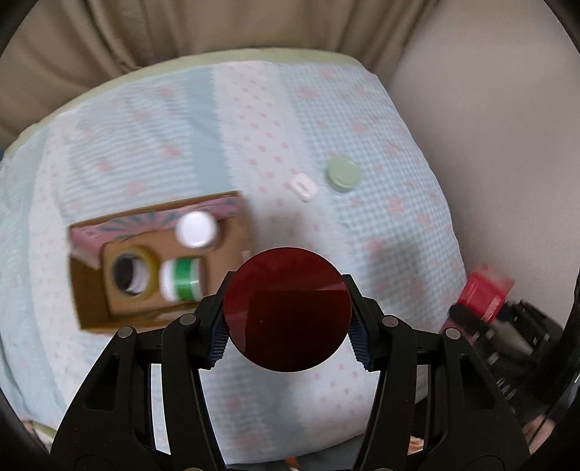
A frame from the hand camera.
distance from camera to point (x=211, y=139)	428 millimeters
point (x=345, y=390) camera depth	334 millimeters
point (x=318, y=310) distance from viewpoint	84 millimeters
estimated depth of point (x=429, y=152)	644 millimeters
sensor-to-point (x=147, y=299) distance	319 millimeters
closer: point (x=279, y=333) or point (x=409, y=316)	Point (x=279, y=333)
